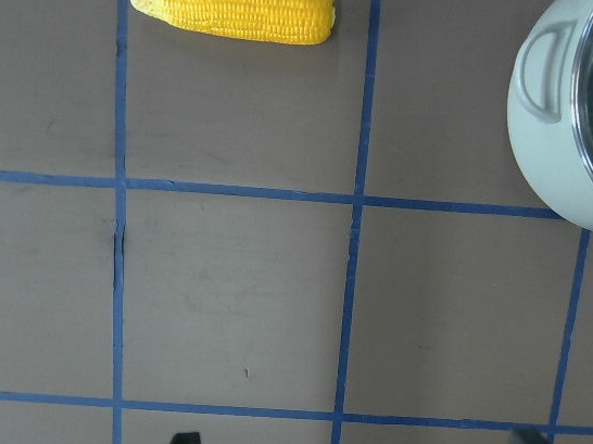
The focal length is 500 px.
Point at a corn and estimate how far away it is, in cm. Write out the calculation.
Position in the image: (244, 15)
Edges: (165, 22), (335, 22)
Apparent size = 335 - 165 = 170 px
Physical size: about 15.4 cm
Depth = focal length * physical size / apparent size = 500 * 15.4 / 170 = 45.3 cm
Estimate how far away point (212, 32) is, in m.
0.458
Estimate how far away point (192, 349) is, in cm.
53.6
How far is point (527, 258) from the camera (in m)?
0.526
